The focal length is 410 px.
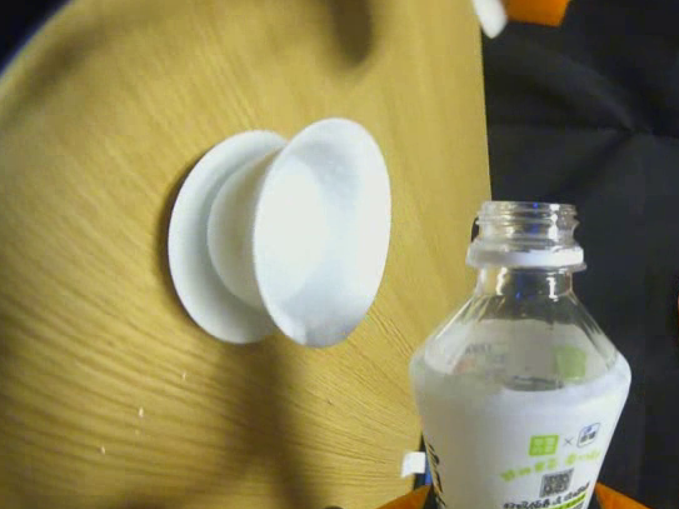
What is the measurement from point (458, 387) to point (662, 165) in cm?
82.5

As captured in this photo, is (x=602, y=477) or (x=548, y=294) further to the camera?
(x=602, y=477)

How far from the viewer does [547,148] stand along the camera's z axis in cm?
71.0

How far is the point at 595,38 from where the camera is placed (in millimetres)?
626

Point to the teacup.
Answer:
(318, 231)

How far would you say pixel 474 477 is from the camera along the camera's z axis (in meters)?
0.075

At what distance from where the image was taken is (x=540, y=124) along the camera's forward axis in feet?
2.384

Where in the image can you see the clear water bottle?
[518,418]

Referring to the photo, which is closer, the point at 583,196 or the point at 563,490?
the point at 563,490

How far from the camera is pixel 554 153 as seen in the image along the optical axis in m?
0.701

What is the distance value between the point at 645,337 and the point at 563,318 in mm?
536

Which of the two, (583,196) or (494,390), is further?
(583,196)

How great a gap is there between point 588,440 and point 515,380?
2.4 centimetres

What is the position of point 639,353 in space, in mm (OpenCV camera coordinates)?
(413, 153, 428)

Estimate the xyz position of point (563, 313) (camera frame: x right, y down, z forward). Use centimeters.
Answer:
(5.1, 1.5, 8.0)

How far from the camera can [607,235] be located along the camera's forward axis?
1.893 feet

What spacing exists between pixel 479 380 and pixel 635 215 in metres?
0.707

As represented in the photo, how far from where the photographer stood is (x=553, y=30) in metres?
0.673

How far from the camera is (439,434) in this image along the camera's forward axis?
0.270 ft
